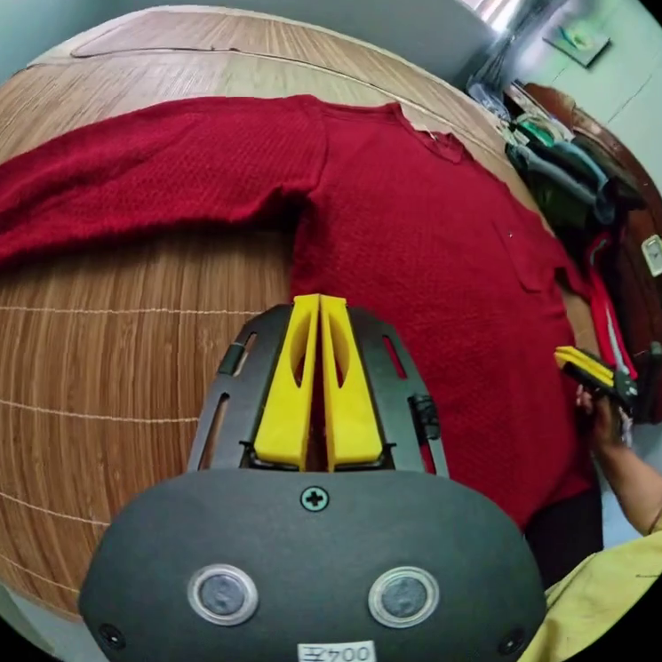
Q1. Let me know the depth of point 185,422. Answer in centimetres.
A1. It's roughly 13.1 cm from the lens.

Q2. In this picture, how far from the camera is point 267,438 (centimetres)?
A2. 6.7 cm from the camera.

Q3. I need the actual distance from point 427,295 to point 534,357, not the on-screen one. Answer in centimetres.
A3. Just about 21.9 cm.

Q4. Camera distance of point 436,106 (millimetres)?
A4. Estimated at 540 mm.

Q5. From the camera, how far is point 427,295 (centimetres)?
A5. Point 427,295 sits about 23.2 cm away.

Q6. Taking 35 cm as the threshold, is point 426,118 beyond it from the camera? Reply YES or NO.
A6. YES

